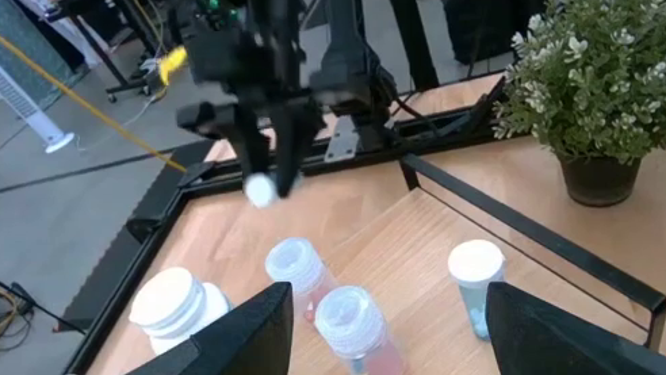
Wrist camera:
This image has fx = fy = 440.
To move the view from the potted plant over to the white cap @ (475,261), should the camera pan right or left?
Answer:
left
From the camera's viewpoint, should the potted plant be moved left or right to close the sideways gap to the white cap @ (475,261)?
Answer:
left
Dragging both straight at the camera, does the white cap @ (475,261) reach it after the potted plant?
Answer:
no
